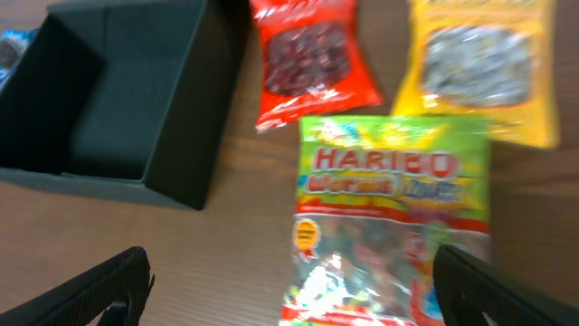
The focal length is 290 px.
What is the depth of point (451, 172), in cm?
21.6
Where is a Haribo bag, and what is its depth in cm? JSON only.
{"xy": [393, 180], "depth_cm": 22.2}
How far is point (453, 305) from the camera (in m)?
0.083
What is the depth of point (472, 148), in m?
0.218
